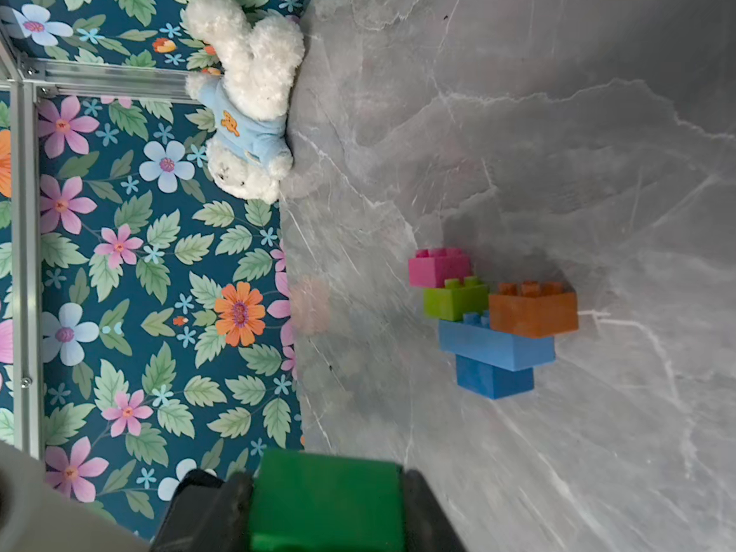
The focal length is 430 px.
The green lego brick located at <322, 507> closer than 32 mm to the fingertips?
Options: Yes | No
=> Yes
